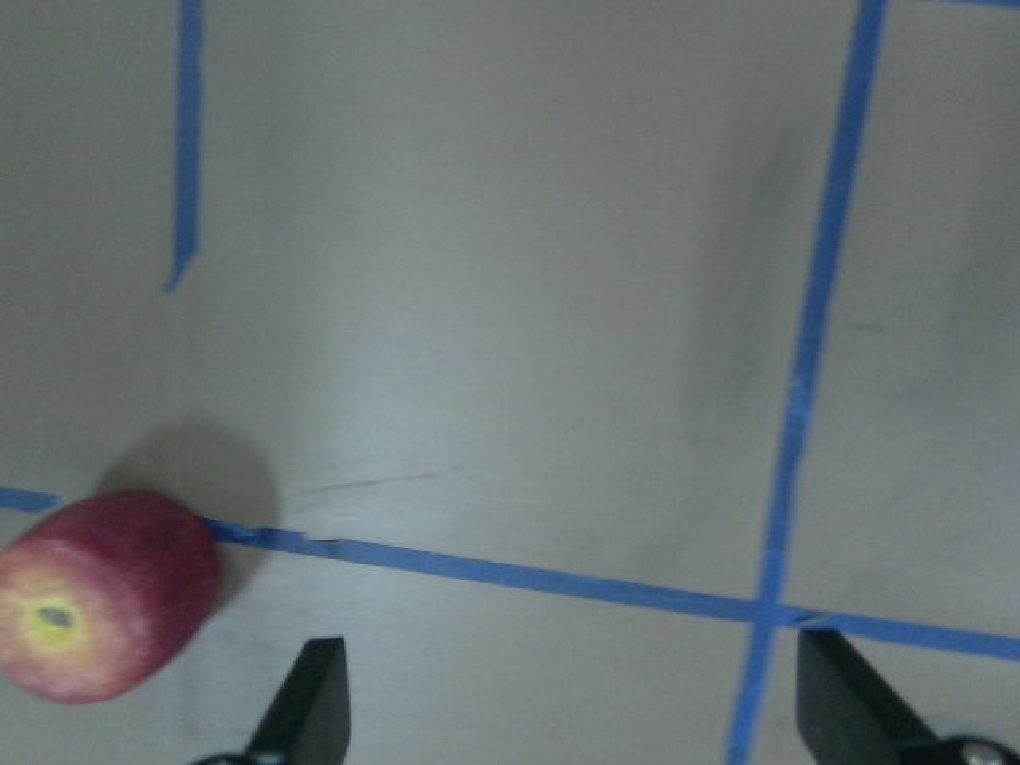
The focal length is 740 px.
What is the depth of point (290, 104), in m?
0.268
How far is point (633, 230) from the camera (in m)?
0.261
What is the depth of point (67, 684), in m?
0.268
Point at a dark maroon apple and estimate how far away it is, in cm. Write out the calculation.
Location: (112, 582)
Edge pixels: (109, 494), (109, 697)
Apparent size = 697 - 494 = 203 px
Physical size ~ 7.5 cm
Distance from the camera = focal length * physical size / apparent size = 740 * 7.5 / 203 = 27.3 cm
